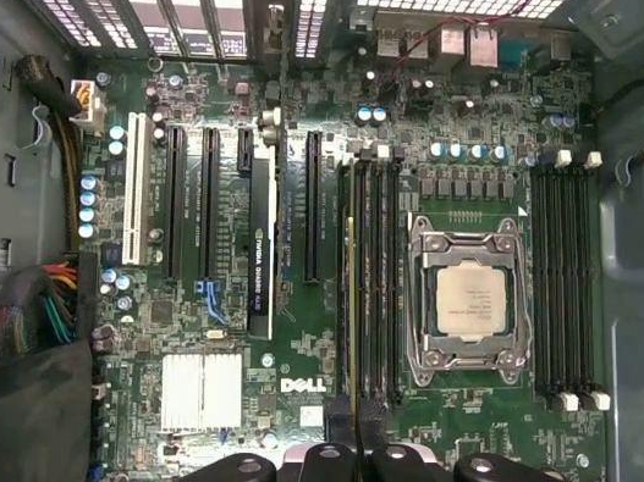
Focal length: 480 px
Prompt: Distance from the spot at pixel (396, 369) to the spot at pixel (320, 369), in mm? Format: JSON
Response: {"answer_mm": 45}

Prompt: How far away does the socket at pixel (471, 303) sit from the point where this was shot, in mm? Format: JSON
Response: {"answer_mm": 290}

Prompt: Please compare the spot at pixel (628, 326) and the spot at pixel (252, 17) and say which is nearer to the camera. Format: JSON
Response: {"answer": "spot at pixel (252, 17)"}

Prompt: What is the direct line distance between the socket at pixel (471, 303) and the spot at pixel (17, 172), in mm? Format: JSON
Response: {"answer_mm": 252}

